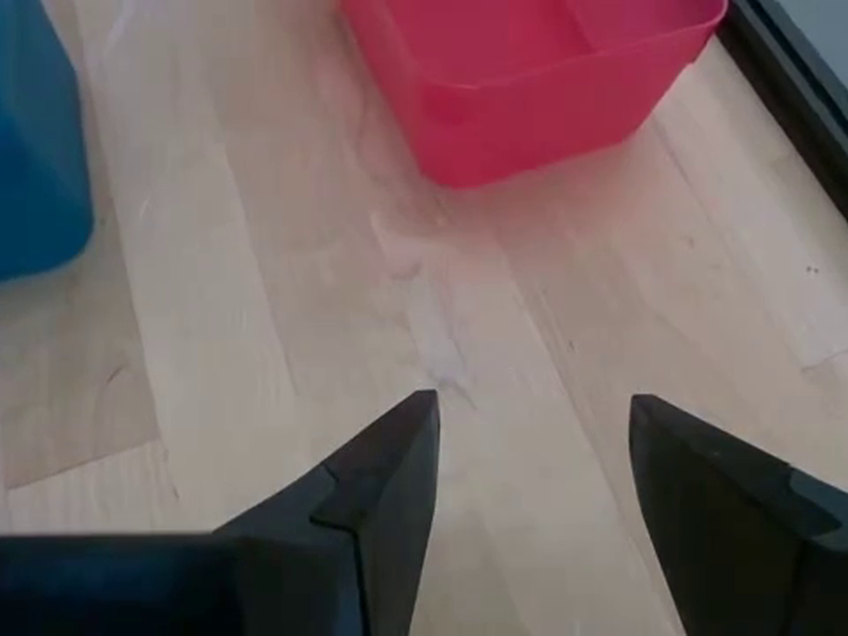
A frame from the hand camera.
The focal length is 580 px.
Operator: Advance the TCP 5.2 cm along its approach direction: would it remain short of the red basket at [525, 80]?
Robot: yes
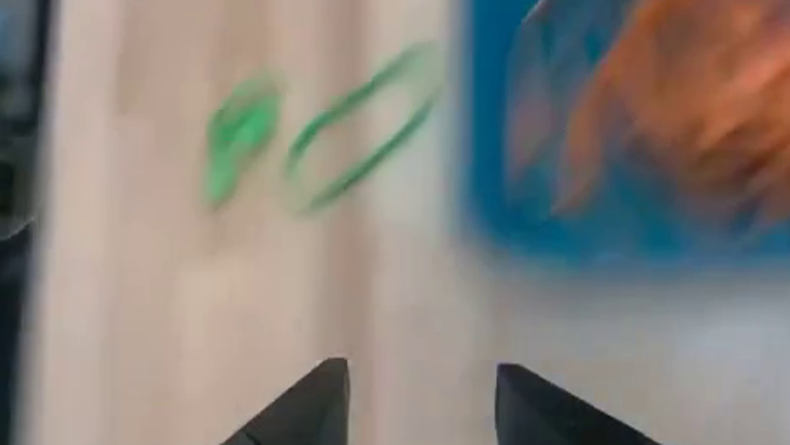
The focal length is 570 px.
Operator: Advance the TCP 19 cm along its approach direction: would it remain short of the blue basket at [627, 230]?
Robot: no
